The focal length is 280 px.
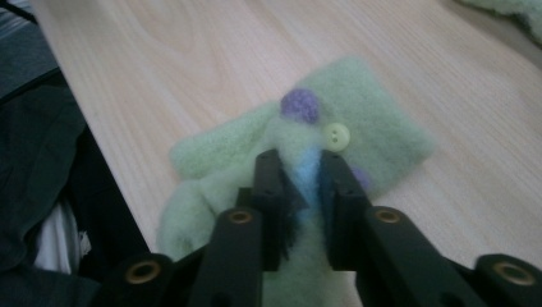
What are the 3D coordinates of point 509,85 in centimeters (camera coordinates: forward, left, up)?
(12.3, -10.6, 3.0)

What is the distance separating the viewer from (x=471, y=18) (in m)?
0.135

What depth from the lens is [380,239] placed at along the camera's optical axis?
59mm

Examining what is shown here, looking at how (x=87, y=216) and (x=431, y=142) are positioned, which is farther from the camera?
(x=87, y=216)

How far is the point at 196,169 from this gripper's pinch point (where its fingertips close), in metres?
0.039

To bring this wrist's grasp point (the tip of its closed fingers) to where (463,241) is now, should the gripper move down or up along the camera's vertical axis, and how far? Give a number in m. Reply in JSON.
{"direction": "down", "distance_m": 0.027}

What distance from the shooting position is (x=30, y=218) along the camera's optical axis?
0.202 metres

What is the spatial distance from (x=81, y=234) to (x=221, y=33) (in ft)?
0.639

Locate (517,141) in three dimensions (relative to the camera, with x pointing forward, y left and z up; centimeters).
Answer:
(11.5, -10.3, 0.5)

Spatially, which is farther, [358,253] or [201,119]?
[201,119]

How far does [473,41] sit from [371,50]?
0.048 m

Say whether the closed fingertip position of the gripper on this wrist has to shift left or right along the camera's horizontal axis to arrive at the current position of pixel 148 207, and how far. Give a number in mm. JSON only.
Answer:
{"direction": "left", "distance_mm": 63}

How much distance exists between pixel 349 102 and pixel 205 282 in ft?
0.267

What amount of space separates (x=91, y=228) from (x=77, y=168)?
0.047 meters

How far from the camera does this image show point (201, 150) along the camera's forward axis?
0.364ft

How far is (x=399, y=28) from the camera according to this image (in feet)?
0.450

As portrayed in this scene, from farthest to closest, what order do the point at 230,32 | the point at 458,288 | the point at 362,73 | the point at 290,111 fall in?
1. the point at 230,32
2. the point at 362,73
3. the point at 290,111
4. the point at 458,288

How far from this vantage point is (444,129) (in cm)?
12.0

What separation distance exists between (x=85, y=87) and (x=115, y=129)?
3.3 centimetres

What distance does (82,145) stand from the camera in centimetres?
21.2

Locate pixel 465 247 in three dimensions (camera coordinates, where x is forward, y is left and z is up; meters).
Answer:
(0.105, -0.074, -0.036)

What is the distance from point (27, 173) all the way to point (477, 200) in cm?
29.5

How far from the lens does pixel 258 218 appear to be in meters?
0.066

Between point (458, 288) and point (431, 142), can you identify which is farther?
point (431, 142)

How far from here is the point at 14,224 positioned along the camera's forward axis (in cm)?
20.3

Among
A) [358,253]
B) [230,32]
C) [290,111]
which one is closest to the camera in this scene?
[358,253]

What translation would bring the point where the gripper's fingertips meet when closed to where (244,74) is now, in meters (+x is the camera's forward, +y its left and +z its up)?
(0.026, 0.022, 0.046)
